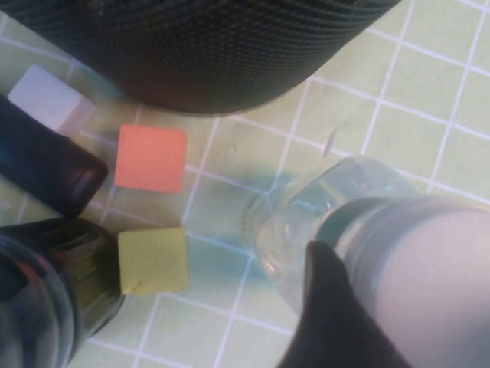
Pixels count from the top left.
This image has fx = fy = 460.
[request] which of the wide white cap and the orange cube does the camera see from farther away
[A] the orange cube [B] the wide white cap
[reply] A
[request] gripper aperture needed for the orange cube?
[A] 26 mm [B] 55 mm [C] 81 mm [D] 38 mm
[reply] D
[request] I want to know how far the orange cube at [151, 158] is from the wide white cap at [445, 283].
[A] 200 mm [B] 307 mm
[reply] A
